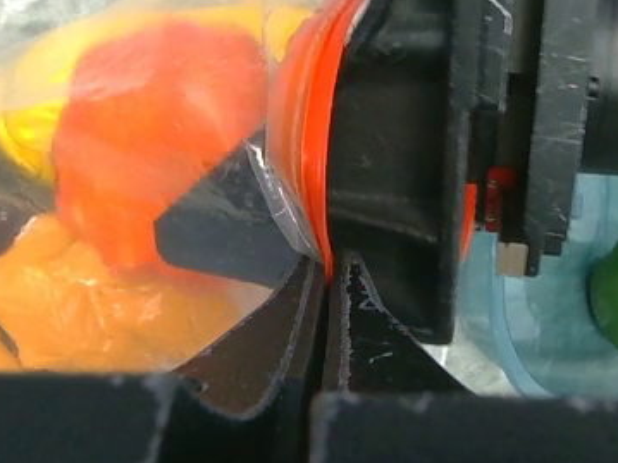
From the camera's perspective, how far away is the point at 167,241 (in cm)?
18.8

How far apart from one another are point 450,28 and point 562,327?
0.39 m

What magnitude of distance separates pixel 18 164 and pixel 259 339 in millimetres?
189

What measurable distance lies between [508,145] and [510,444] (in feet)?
0.41

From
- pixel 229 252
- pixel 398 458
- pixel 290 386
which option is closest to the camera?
pixel 398 458

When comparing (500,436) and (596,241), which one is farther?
(596,241)

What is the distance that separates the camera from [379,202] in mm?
149

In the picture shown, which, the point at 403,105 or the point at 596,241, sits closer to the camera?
the point at 403,105

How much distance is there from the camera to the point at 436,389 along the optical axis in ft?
0.25

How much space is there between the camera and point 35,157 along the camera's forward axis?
242mm

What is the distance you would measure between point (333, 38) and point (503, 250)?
6.1 cm

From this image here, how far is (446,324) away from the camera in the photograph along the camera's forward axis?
0.15 metres

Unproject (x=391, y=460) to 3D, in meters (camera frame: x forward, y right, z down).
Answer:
(0.032, 0.004, 0.011)

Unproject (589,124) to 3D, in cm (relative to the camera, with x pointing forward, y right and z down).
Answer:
(14.5, 6.3, -2.4)

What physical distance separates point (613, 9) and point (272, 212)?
0.296ft

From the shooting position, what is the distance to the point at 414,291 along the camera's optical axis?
5.88 inches

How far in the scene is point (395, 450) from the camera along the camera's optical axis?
3.2 cm

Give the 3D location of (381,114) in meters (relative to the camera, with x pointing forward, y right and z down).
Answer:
(0.143, 0.016, -0.025)

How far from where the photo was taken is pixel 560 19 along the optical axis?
0.414 ft

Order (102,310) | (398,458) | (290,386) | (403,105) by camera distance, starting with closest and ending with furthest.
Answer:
(398,458), (290,386), (403,105), (102,310)

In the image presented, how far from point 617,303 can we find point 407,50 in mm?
374

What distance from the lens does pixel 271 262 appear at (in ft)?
0.56

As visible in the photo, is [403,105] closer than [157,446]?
No
